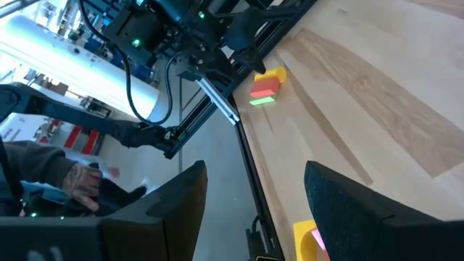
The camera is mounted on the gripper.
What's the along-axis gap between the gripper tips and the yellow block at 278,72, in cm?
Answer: 35.8
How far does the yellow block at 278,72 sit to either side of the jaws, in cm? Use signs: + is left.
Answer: -7.0
